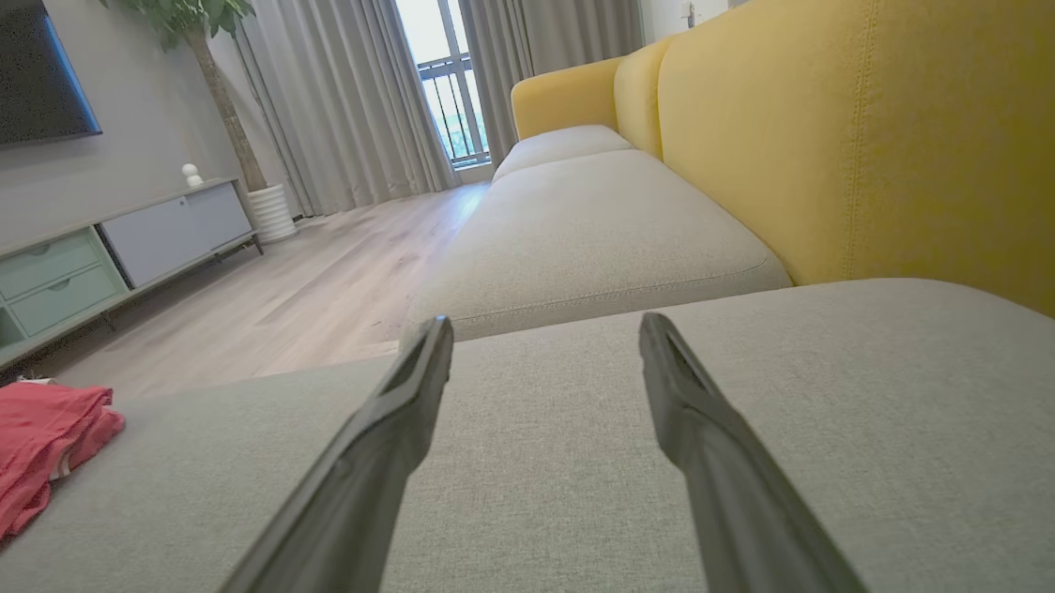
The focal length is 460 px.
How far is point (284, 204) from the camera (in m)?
3.19
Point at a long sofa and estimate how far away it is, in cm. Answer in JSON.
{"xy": [595, 227], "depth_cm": 76.5}
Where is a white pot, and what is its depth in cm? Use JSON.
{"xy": [273, 210], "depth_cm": 309.5}
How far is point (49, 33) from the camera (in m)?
2.04
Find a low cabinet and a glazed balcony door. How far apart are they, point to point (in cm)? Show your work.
Low cabinet: at (89, 268), depth: about 185.5 cm
Glazed balcony door: at (445, 96), depth: about 366.3 cm
Difference across the image: about 184.6 cm
Depth difference = 366.3 - 185.5 = 180.8 cm
Total distance = sqrt(difference across the image^2 + depth difference^2) = sqrt(184.6^2 + 180.8^2) = 258.4 cm
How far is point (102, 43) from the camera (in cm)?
240.1
